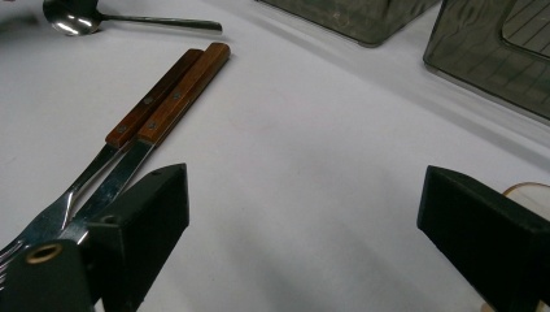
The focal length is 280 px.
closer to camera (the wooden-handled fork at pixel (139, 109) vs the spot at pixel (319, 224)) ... The spot at pixel (319, 224)
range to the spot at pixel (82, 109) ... 21 cm
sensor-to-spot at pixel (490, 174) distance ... 13 cm
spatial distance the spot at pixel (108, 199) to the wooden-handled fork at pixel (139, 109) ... 6 cm
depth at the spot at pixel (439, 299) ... 11 cm
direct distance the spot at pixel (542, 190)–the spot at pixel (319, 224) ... 10 cm
